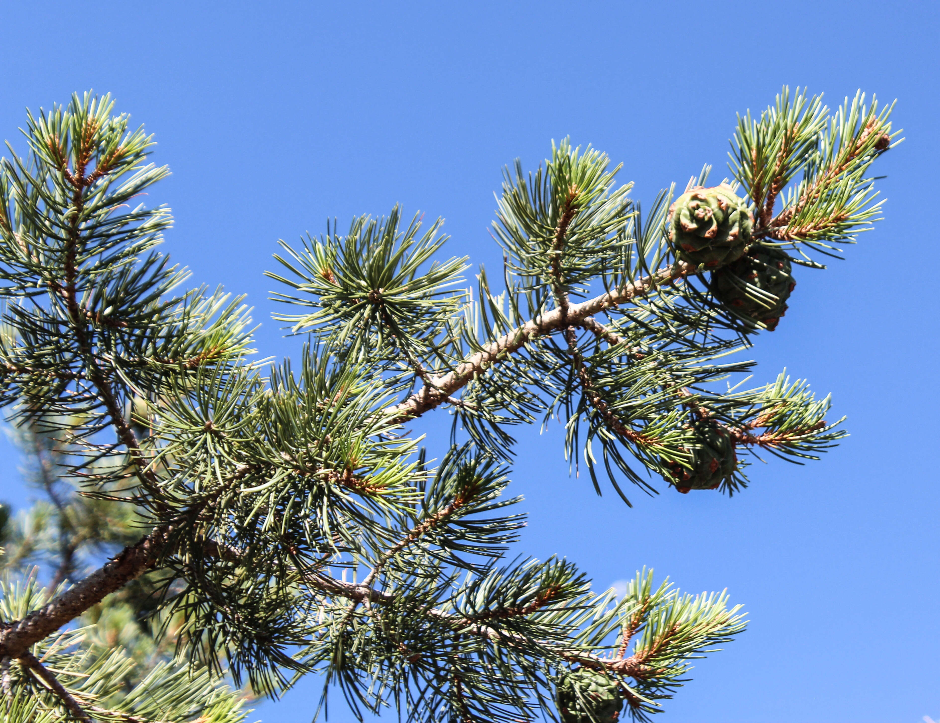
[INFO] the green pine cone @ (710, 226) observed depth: 18.2 inches.
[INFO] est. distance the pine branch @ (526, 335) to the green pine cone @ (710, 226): 4.2 inches.
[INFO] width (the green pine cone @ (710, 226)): 1.3 inches.
